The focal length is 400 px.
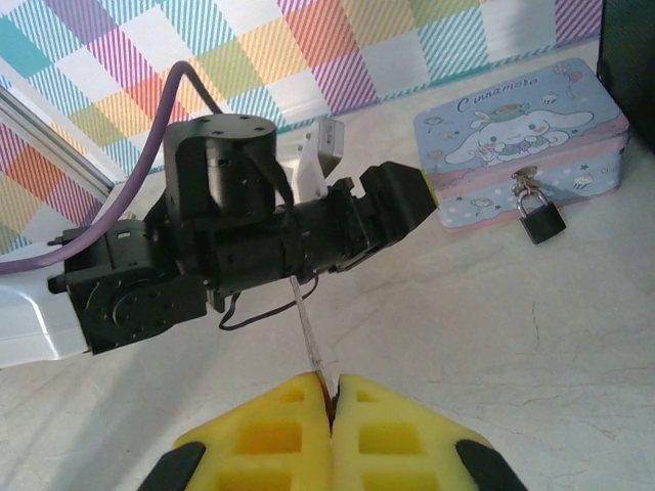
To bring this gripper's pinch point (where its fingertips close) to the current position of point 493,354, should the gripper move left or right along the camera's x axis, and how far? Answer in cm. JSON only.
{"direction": "right", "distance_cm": 14.6}

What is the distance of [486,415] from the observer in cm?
32.0

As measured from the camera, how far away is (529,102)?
394 millimetres

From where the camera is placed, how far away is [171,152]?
0.230 m

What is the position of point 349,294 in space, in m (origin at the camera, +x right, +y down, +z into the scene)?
(0.030, 0.053, 0.449)

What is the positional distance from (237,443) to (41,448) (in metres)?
0.616

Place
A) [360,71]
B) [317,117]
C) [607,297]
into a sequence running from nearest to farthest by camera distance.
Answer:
1. [607,297]
2. [360,71]
3. [317,117]

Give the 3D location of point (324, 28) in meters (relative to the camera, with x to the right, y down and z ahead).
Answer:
(0.003, -0.325, 0.593)

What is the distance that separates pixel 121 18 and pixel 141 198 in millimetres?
326

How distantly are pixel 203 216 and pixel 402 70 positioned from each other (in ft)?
1.633

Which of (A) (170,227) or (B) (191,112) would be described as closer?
(A) (170,227)

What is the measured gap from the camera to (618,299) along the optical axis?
12.87 inches

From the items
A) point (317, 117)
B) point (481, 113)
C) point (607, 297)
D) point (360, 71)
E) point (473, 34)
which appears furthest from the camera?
point (317, 117)

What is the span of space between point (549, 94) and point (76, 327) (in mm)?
442

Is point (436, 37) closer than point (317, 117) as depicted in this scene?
Yes

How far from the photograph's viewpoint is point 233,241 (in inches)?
10.38

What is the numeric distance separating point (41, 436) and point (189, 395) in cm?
24.6

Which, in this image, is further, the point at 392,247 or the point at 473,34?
the point at 473,34

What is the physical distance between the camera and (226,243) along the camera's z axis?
0.855 feet

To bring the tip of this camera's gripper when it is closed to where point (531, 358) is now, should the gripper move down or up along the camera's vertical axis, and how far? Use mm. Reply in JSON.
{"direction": "down", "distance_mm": 57}

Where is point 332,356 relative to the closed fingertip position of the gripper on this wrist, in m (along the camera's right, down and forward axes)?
(0.008, 0.077, 0.320)

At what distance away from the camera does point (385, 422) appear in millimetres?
70

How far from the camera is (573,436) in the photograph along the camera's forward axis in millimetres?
288

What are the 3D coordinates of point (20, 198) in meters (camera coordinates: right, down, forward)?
(-0.610, -0.097, 0.805)

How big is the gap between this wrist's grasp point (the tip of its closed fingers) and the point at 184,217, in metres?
0.179

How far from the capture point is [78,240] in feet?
0.758

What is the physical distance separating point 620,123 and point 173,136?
0.356 meters
